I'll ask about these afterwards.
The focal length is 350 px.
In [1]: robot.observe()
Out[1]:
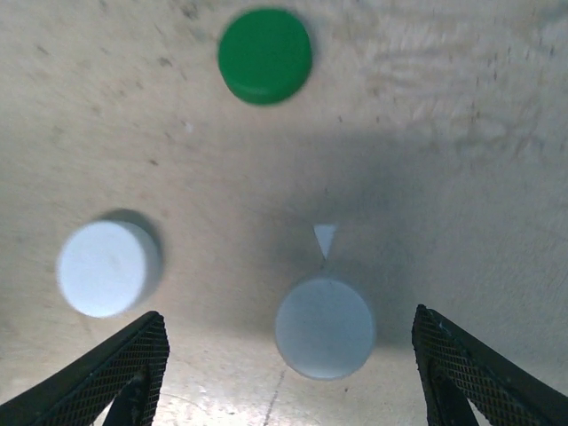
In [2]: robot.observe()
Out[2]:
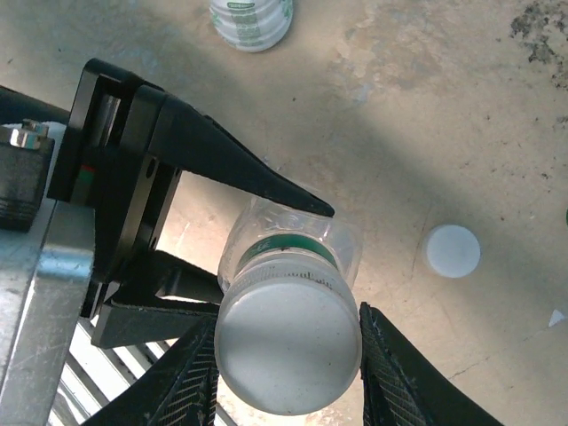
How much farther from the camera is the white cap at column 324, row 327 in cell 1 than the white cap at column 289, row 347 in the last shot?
4.2 cm

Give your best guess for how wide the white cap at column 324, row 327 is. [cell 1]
~3.6 cm

